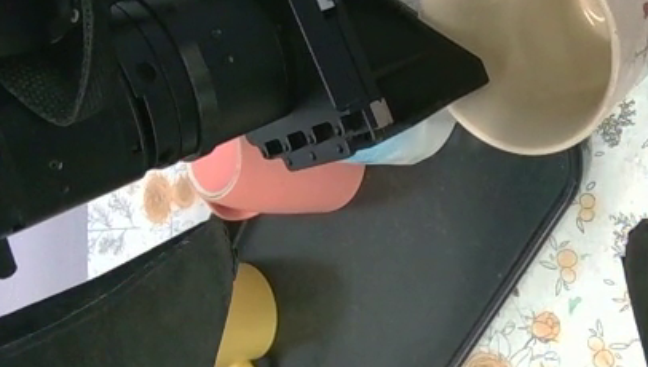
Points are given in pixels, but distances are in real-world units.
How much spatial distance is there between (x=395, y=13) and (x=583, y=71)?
88 mm

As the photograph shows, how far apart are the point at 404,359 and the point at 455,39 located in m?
0.257

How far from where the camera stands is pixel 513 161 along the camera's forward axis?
0.417 metres

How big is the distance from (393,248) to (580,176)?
0.153m

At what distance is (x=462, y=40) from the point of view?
0.980 ft

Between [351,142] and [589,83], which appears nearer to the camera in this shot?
[351,142]

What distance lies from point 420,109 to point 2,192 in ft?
0.483

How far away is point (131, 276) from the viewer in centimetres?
11.3

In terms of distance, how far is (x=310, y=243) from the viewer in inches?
21.10

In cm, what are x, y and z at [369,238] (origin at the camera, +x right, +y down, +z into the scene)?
(3.4, 3.9, 49.6)

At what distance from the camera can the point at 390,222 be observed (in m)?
0.484

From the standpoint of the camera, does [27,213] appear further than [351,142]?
No

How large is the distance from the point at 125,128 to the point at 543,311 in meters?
0.288

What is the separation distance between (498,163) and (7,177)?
0.298m

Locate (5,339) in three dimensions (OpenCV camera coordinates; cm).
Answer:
(-3.8, 1.9, 9.1)

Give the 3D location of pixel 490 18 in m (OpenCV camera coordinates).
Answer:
(0.074, -0.073, 0.294)

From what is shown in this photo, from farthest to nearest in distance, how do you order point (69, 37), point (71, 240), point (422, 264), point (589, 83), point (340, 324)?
point (71, 240) > point (340, 324) > point (422, 264) > point (589, 83) > point (69, 37)

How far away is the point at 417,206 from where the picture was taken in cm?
46.8

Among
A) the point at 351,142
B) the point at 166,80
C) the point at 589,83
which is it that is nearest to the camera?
the point at 166,80

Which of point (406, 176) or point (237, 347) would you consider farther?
point (237, 347)

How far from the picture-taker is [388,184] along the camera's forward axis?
485 mm

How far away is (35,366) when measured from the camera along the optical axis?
0.084m

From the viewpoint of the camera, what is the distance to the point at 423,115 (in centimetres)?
26.8
